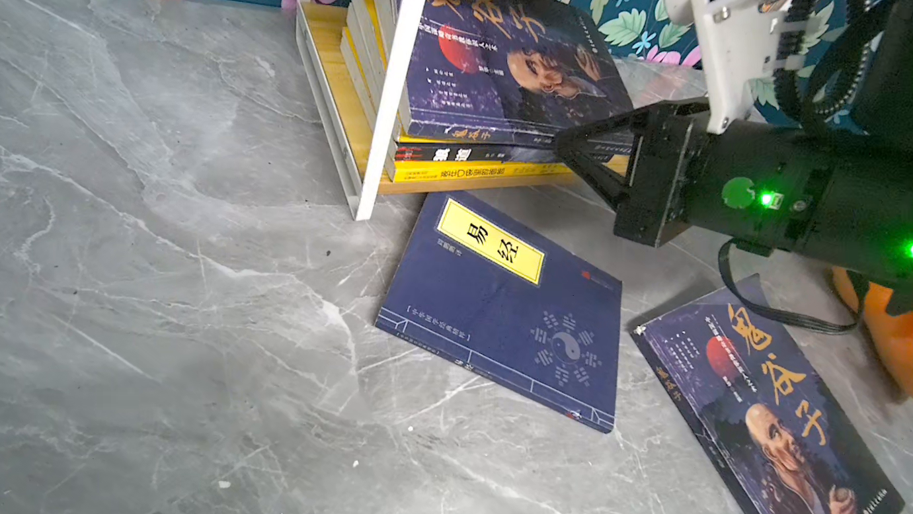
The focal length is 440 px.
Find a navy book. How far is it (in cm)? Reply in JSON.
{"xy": [493, 297], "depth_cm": 34.1}
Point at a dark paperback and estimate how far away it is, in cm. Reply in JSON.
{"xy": [815, 493], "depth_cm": 34.4}
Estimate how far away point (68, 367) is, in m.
0.237
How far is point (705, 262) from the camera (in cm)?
46.8
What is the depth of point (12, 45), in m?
0.321
